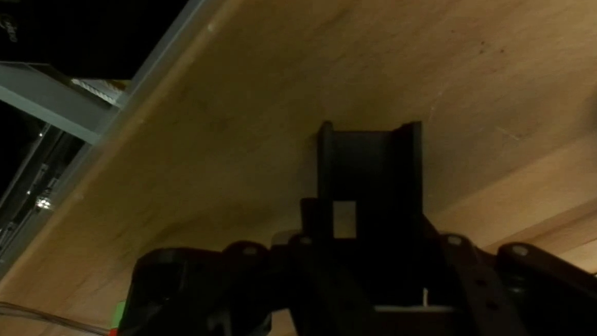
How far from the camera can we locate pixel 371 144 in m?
0.163

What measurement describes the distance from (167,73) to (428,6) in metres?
0.097

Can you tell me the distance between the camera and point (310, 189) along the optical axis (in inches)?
7.58

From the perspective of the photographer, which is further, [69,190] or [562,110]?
[69,190]

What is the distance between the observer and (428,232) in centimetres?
14.1

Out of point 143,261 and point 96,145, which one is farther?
point 143,261

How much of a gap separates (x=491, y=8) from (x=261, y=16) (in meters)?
0.077

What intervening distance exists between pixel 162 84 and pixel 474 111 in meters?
0.128

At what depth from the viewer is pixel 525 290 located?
0.116 metres

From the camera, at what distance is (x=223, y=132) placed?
0.529ft

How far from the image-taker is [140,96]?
16.3 cm

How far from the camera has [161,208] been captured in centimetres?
19.6

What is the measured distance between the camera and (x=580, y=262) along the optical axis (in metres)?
0.264

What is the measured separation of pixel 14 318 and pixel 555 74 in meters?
0.371

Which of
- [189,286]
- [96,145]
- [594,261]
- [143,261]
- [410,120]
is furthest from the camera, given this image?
[594,261]

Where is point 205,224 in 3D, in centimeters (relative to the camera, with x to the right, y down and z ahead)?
(-5.2, 3.1, 20.9)

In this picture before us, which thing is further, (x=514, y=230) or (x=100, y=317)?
(x=100, y=317)

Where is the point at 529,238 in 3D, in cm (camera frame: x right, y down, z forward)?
(14.4, 4.4, 23.9)

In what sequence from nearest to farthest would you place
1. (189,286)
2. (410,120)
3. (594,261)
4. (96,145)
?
(189,286)
(410,120)
(96,145)
(594,261)

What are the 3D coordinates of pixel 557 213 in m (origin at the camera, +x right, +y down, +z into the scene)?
(0.148, 0.026, 0.221)

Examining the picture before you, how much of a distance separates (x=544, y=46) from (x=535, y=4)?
0.061ft

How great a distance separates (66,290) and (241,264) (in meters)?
0.208

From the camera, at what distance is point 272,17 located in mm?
127
